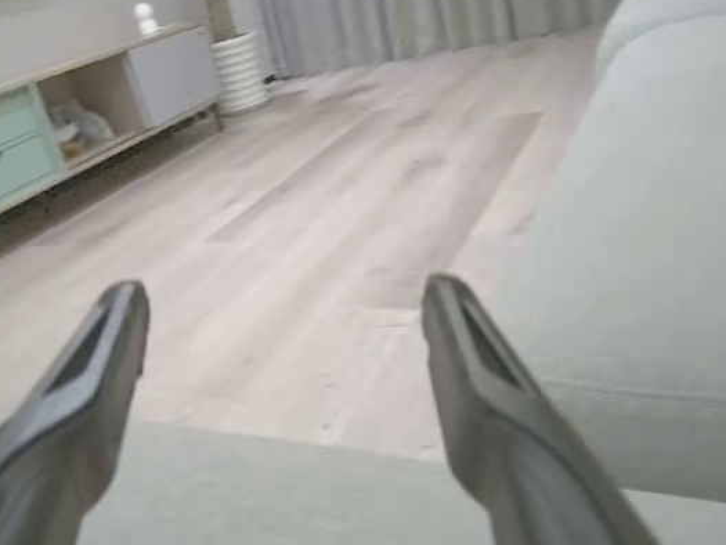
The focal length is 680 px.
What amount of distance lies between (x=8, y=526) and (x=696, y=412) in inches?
16.96

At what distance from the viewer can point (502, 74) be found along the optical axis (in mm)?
2780

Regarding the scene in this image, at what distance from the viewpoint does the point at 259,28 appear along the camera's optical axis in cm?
383.6

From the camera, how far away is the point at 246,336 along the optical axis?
1280 mm

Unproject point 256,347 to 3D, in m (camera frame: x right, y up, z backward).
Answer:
(-0.195, -0.137, -1.233)

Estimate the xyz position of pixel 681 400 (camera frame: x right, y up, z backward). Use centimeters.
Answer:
(18.6, -7.5, -43.0)

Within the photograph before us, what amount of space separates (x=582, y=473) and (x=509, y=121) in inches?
86.77

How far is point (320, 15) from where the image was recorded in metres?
3.713

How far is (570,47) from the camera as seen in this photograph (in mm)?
2901

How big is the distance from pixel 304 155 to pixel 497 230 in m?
1.055

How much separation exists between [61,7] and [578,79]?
1.992m

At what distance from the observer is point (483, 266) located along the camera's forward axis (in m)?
1.345

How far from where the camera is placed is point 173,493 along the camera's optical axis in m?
0.376

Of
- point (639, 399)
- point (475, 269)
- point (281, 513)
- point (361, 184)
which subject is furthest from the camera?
point (361, 184)

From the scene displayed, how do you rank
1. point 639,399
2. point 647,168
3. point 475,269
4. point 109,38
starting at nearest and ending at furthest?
point 639,399 → point 647,168 → point 475,269 → point 109,38

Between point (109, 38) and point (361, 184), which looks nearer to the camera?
point (361, 184)

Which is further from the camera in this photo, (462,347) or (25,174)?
(25,174)

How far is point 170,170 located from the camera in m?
2.599

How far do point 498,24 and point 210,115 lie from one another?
1.489 meters

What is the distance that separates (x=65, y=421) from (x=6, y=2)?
9.216 feet

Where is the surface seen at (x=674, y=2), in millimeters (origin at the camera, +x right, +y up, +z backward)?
(666, 585, -1527)

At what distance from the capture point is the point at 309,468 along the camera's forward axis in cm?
38.2

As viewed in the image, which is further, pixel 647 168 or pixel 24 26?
pixel 24 26
